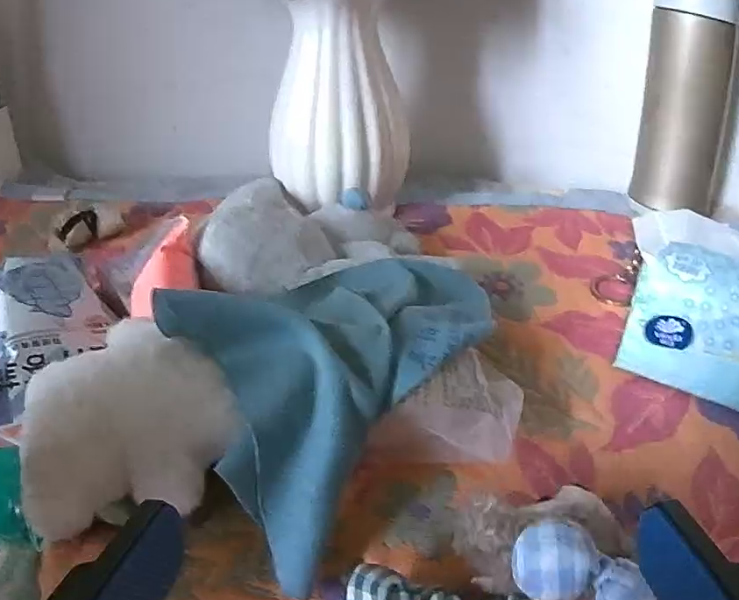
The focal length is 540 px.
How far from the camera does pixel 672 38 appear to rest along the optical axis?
0.314 metres

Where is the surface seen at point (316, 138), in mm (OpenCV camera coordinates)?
(-32, -97, 315)

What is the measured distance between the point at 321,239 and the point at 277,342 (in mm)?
109

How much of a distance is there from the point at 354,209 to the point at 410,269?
6.1cm

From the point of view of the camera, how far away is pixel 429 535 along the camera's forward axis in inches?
6.52

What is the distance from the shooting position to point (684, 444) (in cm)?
18.9

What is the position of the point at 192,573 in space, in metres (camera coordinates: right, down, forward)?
(-0.060, 0.088, 0.154)

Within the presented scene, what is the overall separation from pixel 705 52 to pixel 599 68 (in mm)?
94

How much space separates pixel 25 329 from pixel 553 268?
0.930 feet

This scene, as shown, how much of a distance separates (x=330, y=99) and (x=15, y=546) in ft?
0.918

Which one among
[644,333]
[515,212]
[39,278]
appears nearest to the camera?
[644,333]

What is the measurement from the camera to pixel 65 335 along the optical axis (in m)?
0.214

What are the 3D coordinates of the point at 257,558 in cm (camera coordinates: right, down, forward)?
(-3.8, 8.3, 16.0)

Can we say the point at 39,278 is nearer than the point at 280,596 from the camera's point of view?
No

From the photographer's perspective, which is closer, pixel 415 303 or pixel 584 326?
pixel 415 303

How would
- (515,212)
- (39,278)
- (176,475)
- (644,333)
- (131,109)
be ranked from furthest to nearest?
1. (131,109)
2. (515,212)
3. (39,278)
4. (644,333)
5. (176,475)

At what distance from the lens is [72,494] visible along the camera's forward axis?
138mm

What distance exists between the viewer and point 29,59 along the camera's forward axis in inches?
17.11

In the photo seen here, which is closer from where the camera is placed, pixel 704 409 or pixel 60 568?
pixel 60 568

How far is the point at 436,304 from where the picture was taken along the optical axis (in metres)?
0.226

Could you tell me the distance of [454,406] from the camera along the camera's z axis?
171mm

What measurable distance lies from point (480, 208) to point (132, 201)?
0.919ft

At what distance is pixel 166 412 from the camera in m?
0.149
